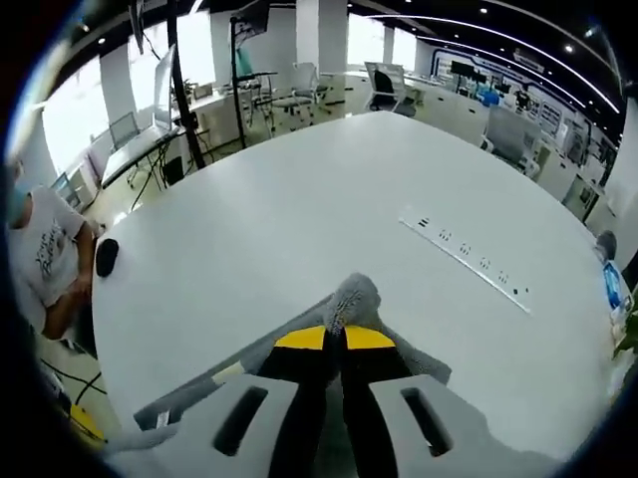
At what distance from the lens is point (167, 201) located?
1.240 feet

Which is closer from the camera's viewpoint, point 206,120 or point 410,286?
point 410,286

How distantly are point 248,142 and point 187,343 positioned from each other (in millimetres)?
2696

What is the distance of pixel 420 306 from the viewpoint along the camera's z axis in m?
0.229

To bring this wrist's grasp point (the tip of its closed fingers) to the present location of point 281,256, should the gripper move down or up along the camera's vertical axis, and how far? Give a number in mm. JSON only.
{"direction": "up", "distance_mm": 23}

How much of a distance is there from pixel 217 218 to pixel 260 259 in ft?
0.434

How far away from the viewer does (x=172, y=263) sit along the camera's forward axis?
266mm

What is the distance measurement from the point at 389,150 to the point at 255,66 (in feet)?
14.292

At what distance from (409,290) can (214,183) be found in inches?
17.14

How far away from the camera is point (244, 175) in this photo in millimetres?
429

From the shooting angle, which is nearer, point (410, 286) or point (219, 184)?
point (410, 286)

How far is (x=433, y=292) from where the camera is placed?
24.1 cm

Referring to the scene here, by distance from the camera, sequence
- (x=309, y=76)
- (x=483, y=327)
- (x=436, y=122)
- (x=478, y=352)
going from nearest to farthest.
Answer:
(x=478, y=352) < (x=483, y=327) < (x=436, y=122) < (x=309, y=76)

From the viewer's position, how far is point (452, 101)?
1747 millimetres

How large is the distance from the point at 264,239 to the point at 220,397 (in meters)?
0.269

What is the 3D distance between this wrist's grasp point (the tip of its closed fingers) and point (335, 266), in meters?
0.145

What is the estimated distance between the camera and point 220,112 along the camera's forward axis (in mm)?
2138

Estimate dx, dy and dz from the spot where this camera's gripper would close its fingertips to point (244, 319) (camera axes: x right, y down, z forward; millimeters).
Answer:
(-111, 46, 90)

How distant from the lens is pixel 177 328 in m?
0.198

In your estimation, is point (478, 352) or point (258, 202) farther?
point (258, 202)

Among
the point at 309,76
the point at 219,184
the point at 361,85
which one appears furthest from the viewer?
the point at 361,85

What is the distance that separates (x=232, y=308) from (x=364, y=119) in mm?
744

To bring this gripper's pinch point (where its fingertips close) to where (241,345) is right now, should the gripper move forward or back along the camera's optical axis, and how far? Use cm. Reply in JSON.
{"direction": "forward", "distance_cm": 6.8}

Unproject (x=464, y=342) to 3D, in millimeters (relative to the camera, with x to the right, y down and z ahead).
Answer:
(162, 132, 190)

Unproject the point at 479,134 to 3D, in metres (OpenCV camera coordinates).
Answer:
(1.597, -1.043, 1.636)

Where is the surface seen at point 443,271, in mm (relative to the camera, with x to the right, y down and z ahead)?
(159, 54, 262)

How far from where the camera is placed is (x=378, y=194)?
0.377 meters
